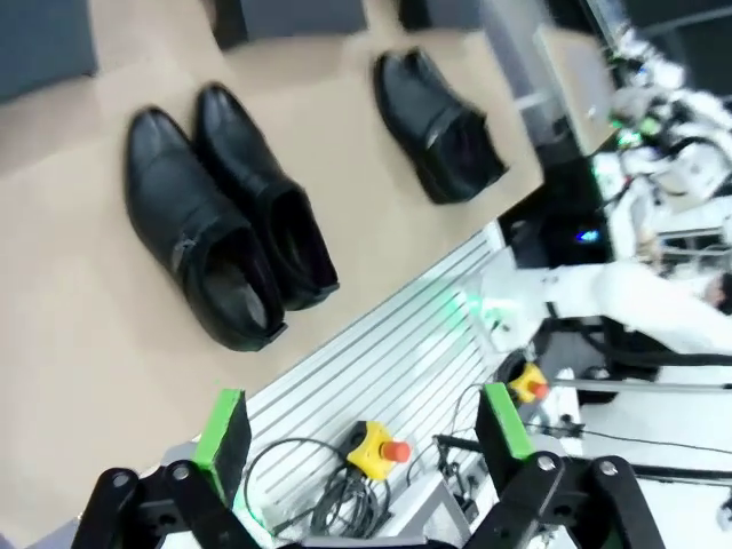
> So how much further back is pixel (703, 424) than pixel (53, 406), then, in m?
1.611 meters
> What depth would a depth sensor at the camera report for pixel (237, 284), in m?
0.368 meters
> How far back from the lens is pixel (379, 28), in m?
0.625 meters
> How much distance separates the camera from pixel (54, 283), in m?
0.316 meters
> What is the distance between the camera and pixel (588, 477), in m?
0.095 meters
